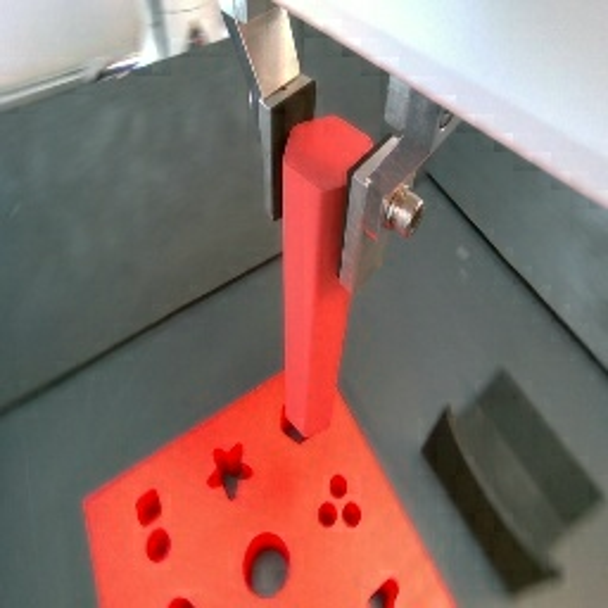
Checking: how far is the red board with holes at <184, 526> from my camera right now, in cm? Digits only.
30.0
